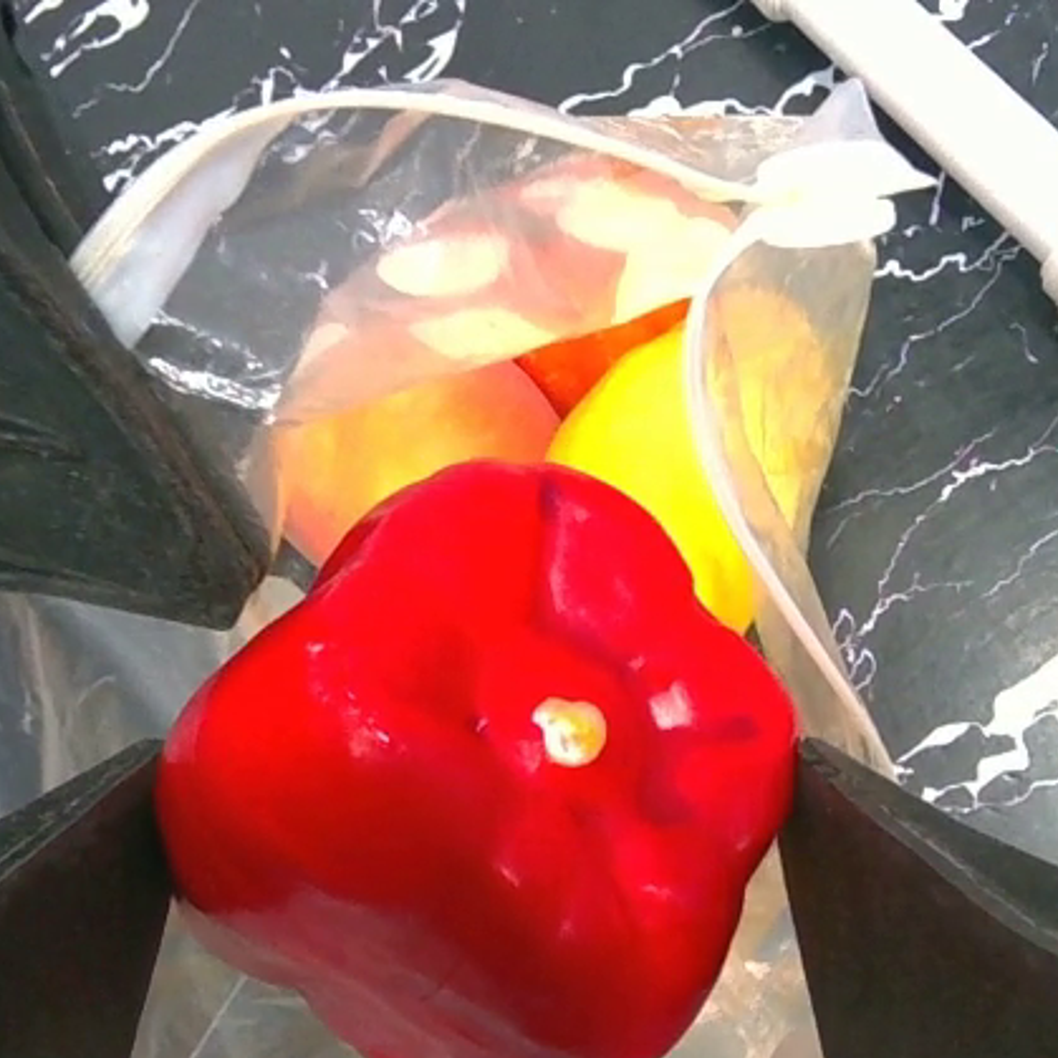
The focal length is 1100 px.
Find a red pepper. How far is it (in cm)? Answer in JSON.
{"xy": [470, 794], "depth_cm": 11.0}
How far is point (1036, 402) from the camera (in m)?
0.309
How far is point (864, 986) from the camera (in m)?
0.114
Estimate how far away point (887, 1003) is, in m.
0.108
